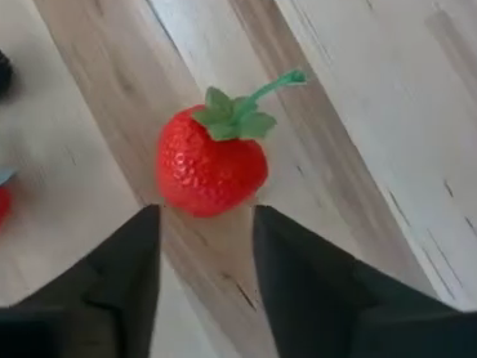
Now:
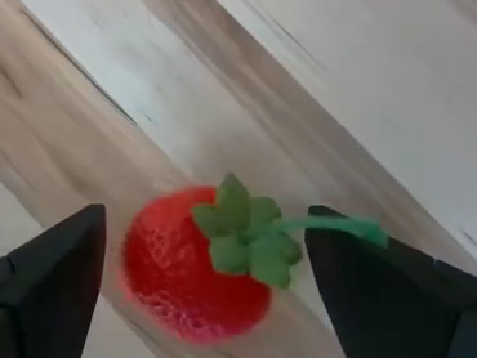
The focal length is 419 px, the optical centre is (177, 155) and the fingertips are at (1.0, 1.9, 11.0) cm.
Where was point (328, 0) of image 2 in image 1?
[345, 7]
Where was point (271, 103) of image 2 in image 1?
[282, 68]
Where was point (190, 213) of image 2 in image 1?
[192, 115]
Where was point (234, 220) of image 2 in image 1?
[223, 114]
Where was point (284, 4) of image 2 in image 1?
[313, 0]
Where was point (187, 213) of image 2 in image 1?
[191, 116]
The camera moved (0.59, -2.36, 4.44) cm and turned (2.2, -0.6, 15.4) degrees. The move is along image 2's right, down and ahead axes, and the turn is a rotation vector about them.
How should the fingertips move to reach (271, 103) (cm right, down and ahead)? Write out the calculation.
Match in image 1: (282, 68)
Lens distortion: small
With the camera's turn undone = (282, 68) rotated by (-2.2, 0.6, -15.4) degrees = (261, 59)
Disparity in y = 59 - 103 = -44 px
Pixels from centre = 59 - 155 = -96 px
Depth = (focal length × move down - pixels from centre × move ahead) / disparity = (419 × (-2.36) - (-96) × 4.44) / (-44) = (-988.84 - (-426.24)) / (-44) = -562.6 / (-44) = 12.8 cm
Right of the camera = (x - centre x) × depth / focal length = (271 - 177) × 12.8 / 419 = 2.9 cm
Down from the camera = (y - centre y) × depth / focal length = (103 - 155) × 12.8 / 419 = -1.6 cm
Offset = (right, down, depth) - fingertips = (2.9, -1.6, 12.8) - (1.0, 1.9, 11.0) = (1.9, -3.5, 1.8) cm
Would the fingertips close on that exact spot? no
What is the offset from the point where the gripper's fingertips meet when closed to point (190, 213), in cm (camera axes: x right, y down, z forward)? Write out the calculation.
Match in image 1: (192, 115)
Lens distortion: small
With the camera's turn undone = (192, 115) rotated by (-2.2, 0.6, -15.4) degrees = (187, 128)
Disparity in y = 128 - 213 = -85 px
Pixels from centre = 128 - 155 = -27 px
Depth = (focal length × move down - pixels from centre × move ahead) / disparity = (419 × (-2.36) - (-27) × 4.44) / (-85) = (-988.84 - (-119.88)) / (-85) = -868.96 / (-85) = 10.2 cm
Right of the camera = (x - centre x) × depth / focal length = (190 - 177) × 10.2 / 419 = 0.3 cm
Down from the camera = (y - centre y) × depth / focal length = (213 - 155) × 10.2 / 419 = 1.4 cm
Offset = (right, down, depth) - fingertips = (0.3, 1.4, 10.2) - (1.0, 1.9, 11.0) = (-0.7, -0.5, -0.8) cm
Would the fingertips close on that exact spot? yes
